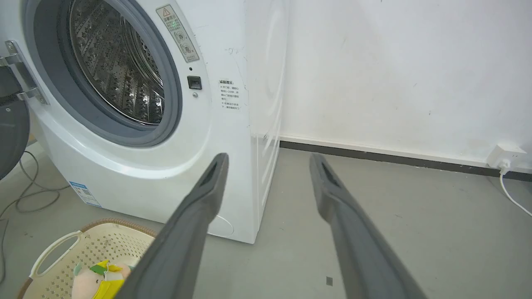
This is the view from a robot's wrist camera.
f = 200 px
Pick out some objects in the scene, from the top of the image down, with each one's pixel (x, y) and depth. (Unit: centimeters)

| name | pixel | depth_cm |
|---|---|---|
| white washing machine | [131, 101] | 58.6 |
| beige plastic laundry basket | [116, 240] | 53.6 |
| pink plush toy | [104, 280] | 40.2 |

